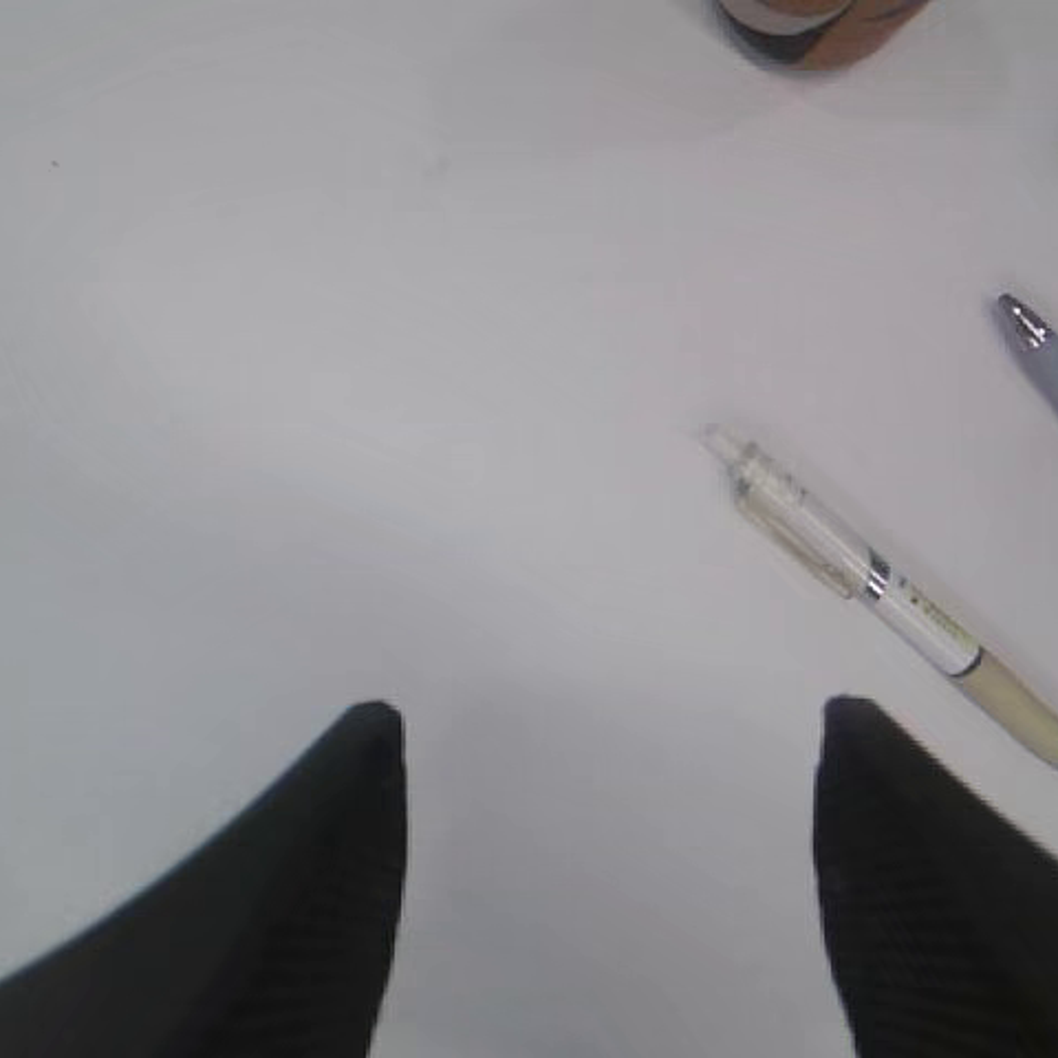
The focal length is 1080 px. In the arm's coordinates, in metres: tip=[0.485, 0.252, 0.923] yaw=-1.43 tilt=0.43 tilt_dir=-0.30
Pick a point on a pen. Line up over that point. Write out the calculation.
Pen: at (772, 497)
Where the gripper would land: (484, 627)
Error right in the picture ≈ 0.074 m
Error up in the picture ≈ 0.034 m
Picture right, in the arm's axes = (cos(yaw), sin(yaw)) = (cos(-1.43), sin(-1.43)) = (0.140, -0.990)
Picture up, in the arm's axes = (-sin(yaw), cos(yaw)) = (0.990, 0.140)
Move = error right · picture right + error up · picture up = 0.074 · (0.140, -0.990) + 0.034 · (0.990, 0.140) = (0.044, -0.068) m
New position = tip + move = (0.485, 0.252) + (0.044, -0.068) = (0.529, 0.184) m
Distance to move = √(0.044² + (-0.068)²) = 0.081 m
Lined up before moving (within 0.02 m)? 0.081 ≥ 0.02, so no
